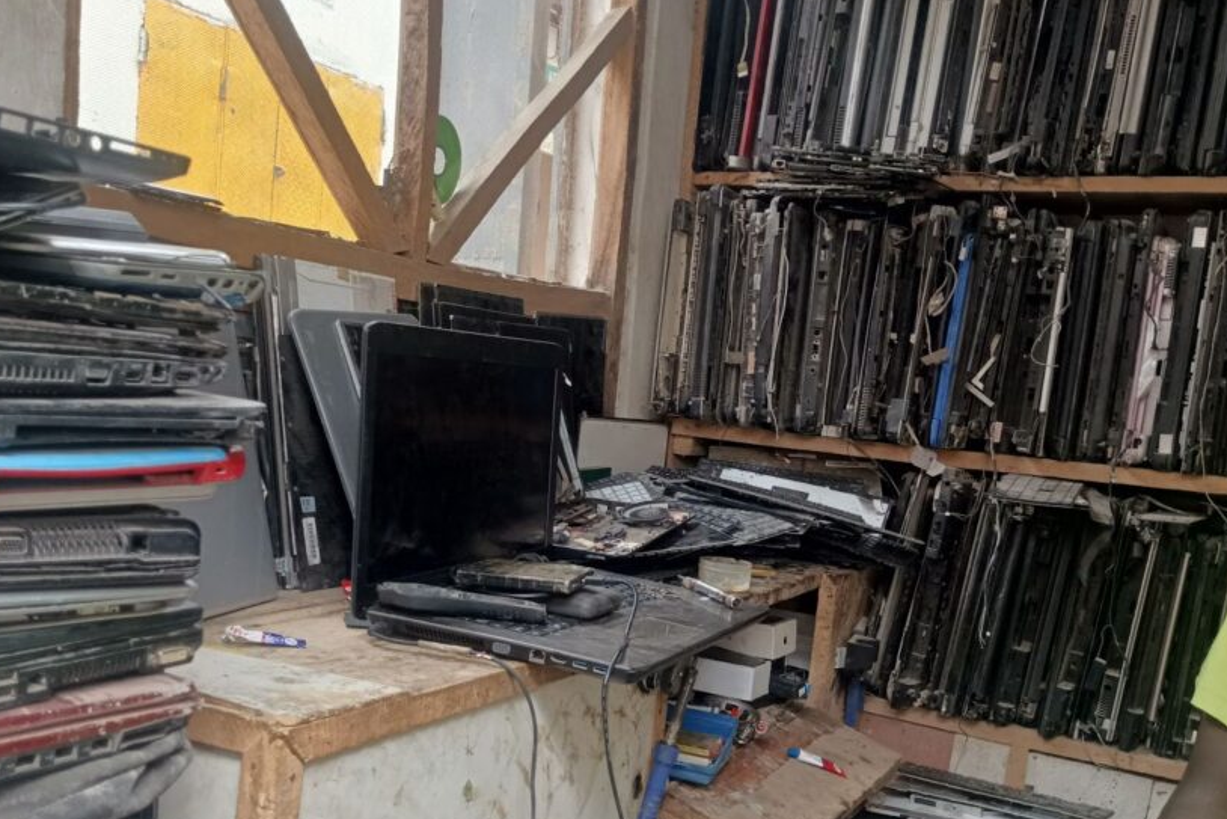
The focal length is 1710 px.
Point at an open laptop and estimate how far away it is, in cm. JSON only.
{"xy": [489, 503], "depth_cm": 190.3}
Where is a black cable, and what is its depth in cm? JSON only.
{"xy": [615, 794], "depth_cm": 183.5}
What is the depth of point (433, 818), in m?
1.565
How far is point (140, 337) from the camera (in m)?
1.268
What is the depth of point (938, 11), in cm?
264.2
